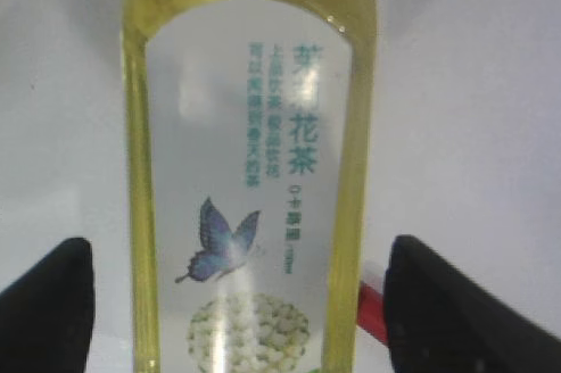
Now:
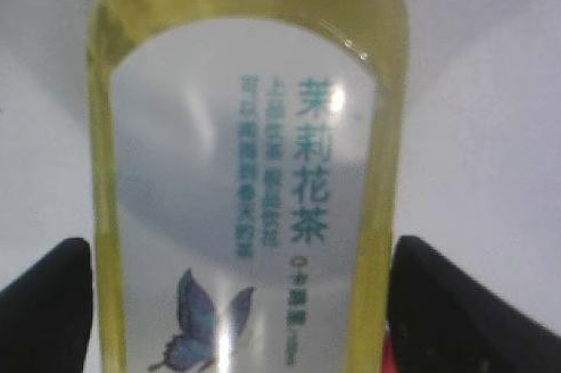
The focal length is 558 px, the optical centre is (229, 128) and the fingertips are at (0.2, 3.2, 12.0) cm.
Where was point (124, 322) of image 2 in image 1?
[155, 243]
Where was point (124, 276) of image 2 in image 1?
[155, 204]
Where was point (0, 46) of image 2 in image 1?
[38, 31]
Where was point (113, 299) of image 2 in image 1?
[146, 225]
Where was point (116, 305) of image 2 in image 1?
[149, 230]
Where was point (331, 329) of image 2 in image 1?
[320, 243]
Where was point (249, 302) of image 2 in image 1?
[256, 223]
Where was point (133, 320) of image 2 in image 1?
[163, 241]
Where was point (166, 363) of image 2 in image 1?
[190, 275]
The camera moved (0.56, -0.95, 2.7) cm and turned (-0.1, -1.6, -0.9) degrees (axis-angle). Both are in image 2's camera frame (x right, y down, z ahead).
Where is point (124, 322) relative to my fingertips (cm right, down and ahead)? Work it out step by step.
Same point in image 1: (155, 243)
Lens distortion: small
Without the rotation = (155, 243) rotated by (0.1, 1.6, 0.9) degrees = (169, 241)
Parallax in y = 241 - 322 = -81 px
Pixels from centre = 241 - 128 = 113 px
Depth = (focal length * move down - pixels from centre * move ahead) / parallax = (558 * (-0.95) - 113 * 2.7) / (-81) = (-530.1 - 305.1) / (-81) = -835.2 / (-81) = 10.3 cm
Right of the camera = (x - centre x) * depth / focal length = (124 - 229) * 10.3 / 558 = -1.9 cm
Down from the camera = (y - centre y) * depth / focal length = (322 - 128) * 10.3 / 558 = 3.6 cm
From the fingertips = (right, down, depth) - fingertips = (-1.9, 3.6, 10.3) - (0.2, 3.2, 12.0) = (-2.1, 0.4, -1.7) cm
Between the fingers? maybe
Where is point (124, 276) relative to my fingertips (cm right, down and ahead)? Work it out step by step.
Same point in image 1: (155, 204)
Lens distortion: small
Without the rotation = (155, 204) rotated by (0.1, 1.6, 0.9) degrees = (170, 202)
Parallax in y = 202 - 276 = -74 px
Pixels from centre = 202 - 128 = 74 px
Depth = (focal length * move down - pixels from centre * move ahead) / parallax = (558 * (-0.95) - 74 * 2.7) / (-74) = (-530.1 - 199.8) / (-74) = -729.9 / (-74) = 9.9 cm
Right of the camera = (x - centre x) * depth / focal length = (124 - 229) * 9.9 / 558 = -1.9 cm
Down from the camera = (y - centre y) * depth / focal length = (276 - 128) * 9.9 / 558 = 2.6 cm
From the fingertips = (right, down, depth) - fingertips = (-1.9, 2.6, 9.9) - (0.2, 3.2, 12.0) = (-2.1, -0.6, -2.1) cm
Between the fingers? maybe
